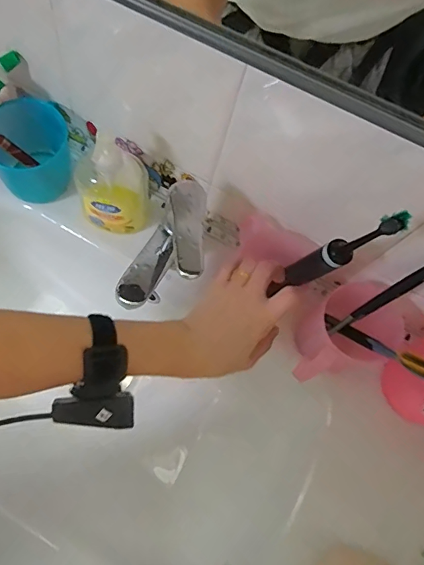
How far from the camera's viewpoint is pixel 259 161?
0.467m

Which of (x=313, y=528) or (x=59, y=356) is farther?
(x=313, y=528)

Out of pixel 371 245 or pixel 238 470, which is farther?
pixel 238 470

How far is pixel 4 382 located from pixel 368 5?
530mm

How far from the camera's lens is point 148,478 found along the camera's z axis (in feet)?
1.836

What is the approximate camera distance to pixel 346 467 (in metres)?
0.617

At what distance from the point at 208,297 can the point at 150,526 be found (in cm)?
29.6

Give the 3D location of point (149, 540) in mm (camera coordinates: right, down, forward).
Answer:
(-75, 293, 528)

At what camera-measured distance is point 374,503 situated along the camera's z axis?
1.909 ft

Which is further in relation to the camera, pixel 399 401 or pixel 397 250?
pixel 399 401

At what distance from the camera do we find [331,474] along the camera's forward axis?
24.43 inches

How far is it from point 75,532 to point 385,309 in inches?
17.05

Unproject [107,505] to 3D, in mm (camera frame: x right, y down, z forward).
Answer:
(-127, 264, 538)

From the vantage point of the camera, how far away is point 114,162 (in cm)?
47.2

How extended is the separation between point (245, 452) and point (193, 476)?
0.226 feet

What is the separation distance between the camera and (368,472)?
60.2 cm

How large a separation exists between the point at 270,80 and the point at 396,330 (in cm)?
30.8

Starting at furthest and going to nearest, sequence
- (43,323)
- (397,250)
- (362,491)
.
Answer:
(362,491) → (397,250) → (43,323)

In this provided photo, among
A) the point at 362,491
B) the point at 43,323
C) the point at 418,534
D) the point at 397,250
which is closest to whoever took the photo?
the point at 43,323

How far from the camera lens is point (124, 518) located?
536 millimetres

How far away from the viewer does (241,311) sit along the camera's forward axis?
0.423 m

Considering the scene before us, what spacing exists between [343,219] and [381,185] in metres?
0.067

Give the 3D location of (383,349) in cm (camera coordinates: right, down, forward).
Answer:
(17.2, 6.8, 49.9)
